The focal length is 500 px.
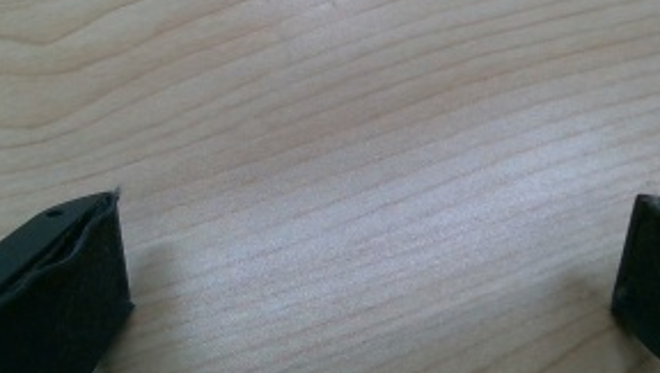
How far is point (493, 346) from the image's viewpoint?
92mm

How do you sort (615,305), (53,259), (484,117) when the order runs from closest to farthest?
(53,259) < (615,305) < (484,117)

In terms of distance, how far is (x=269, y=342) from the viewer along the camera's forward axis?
92mm

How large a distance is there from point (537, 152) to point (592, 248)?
0.93 inches

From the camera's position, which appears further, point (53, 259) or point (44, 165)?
point (44, 165)

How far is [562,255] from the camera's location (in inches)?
3.96

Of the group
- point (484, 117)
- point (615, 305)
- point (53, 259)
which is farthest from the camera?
point (484, 117)

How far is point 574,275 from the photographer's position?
0.099 m

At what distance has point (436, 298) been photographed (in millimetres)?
96

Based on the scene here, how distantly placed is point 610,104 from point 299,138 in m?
0.073

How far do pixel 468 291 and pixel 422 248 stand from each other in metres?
0.012

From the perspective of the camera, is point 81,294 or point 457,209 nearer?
point 81,294

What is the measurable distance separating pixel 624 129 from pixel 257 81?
0.085 metres

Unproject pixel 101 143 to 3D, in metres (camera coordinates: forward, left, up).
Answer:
(0.111, 0.051, 0.010)

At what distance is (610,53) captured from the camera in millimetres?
124

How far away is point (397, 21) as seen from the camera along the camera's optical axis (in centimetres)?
12.8

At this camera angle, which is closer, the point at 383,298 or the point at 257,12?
the point at 383,298

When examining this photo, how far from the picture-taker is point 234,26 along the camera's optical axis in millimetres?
127

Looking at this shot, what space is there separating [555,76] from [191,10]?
92mm

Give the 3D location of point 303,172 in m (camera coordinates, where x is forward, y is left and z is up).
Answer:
(0.108, 0.006, 0.003)

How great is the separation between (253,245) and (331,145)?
0.029 m

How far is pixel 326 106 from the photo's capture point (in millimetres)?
116

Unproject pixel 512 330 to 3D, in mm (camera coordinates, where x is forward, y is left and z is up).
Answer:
(94, -34, -27)
